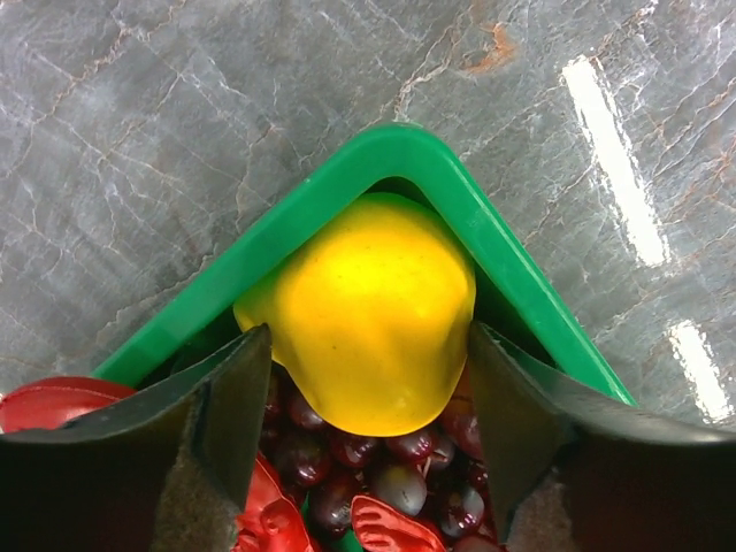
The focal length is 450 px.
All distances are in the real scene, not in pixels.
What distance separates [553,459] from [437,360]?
5.2cm

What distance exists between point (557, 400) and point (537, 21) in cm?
12.9

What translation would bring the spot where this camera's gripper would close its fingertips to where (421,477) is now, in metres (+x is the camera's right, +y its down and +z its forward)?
(0.018, 0.052, 0.009)

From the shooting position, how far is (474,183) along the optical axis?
11.1 cm

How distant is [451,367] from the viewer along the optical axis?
135 mm

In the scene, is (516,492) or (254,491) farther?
(254,491)

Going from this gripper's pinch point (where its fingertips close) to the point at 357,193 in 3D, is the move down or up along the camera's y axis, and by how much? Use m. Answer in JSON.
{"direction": "up", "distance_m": 0.039}

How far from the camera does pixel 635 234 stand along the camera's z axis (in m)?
0.179

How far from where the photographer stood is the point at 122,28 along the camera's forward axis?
151 mm

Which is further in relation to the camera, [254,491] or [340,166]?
[254,491]

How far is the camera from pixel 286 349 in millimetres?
131

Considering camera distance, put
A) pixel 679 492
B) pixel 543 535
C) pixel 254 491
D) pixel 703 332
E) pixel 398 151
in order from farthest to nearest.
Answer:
pixel 703 332
pixel 254 491
pixel 398 151
pixel 543 535
pixel 679 492

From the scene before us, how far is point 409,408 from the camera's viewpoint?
0.430ft

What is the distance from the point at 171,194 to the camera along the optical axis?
174 millimetres

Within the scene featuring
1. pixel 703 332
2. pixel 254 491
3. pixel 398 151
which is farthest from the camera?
pixel 703 332

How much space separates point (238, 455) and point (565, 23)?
0.547 feet

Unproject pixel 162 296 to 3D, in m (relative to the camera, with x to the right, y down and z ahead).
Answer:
(-0.091, 0.008, 0.192)

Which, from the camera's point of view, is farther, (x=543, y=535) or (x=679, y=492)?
(x=543, y=535)

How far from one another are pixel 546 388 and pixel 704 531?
0.144 feet

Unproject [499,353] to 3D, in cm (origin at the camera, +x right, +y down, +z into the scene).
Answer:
(3.2, 1.9, 11.4)

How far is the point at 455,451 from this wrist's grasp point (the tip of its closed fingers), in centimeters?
7.1

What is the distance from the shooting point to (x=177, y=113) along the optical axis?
162 millimetres

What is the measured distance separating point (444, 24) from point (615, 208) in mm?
95

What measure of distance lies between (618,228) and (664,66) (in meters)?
0.059

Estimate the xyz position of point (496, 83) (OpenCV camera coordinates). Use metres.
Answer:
(0.043, -0.069, 0.158)

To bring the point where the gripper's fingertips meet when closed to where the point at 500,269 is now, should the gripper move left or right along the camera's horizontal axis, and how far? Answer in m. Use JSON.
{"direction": "right", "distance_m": 0.035}

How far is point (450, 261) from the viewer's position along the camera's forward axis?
0.126m
